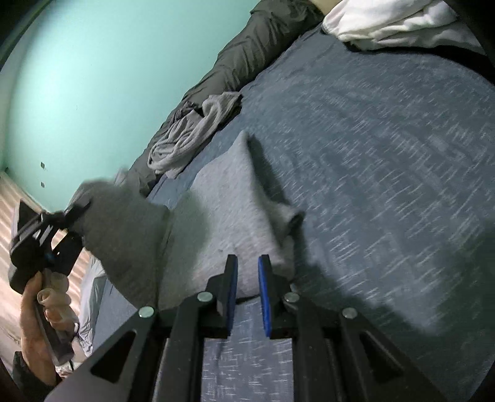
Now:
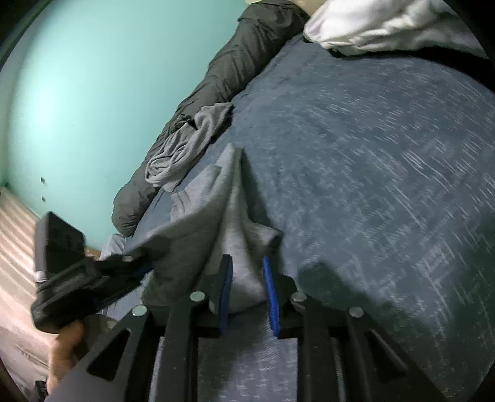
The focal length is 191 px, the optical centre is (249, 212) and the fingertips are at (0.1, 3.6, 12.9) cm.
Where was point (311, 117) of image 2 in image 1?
[330, 103]
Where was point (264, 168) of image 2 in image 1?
[279, 151]
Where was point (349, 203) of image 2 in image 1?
[376, 180]
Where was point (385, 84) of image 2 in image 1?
[404, 76]
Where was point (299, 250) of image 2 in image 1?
[323, 229]
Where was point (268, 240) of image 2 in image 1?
[289, 218]
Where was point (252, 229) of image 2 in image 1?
[271, 207]
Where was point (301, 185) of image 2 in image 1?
[322, 165]
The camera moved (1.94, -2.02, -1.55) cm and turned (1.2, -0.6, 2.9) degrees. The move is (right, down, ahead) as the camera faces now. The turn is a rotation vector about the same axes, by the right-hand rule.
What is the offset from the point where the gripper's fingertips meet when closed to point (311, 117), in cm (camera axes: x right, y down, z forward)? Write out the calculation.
Match in image 1: (330, 103)
Lens distortion: too large to triangulate
Depth ≈ 24.1 cm
Right of the camera ≈ 9.0 cm
Down from the camera ≈ -13.6 cm
From the fingertips = (right, down, depth) - fingertips = (9.0, -13.6, 24.1) - (0.1, 3.6, 12.9) = (8.9, -17.2, 11.2) cm
Would the fingertips close on that exact spot? no
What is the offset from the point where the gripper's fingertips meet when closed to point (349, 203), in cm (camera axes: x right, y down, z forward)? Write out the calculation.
Match in image 1: (376, 180)
Lens distortion: too large to triangulate
Depth ≈ 13.9 cm
Right of the camera ≈ 8.1 cm
Down from the camera ≈ -0.7 cm
From the fingertips = (right, down, depth) - fingertips = (8.1, -0.7, 13.9) - (0.1, 3.6, 12.9) = (8.0, -4.3, 1.0) cm
Would the fingertips close on that exact spot? no
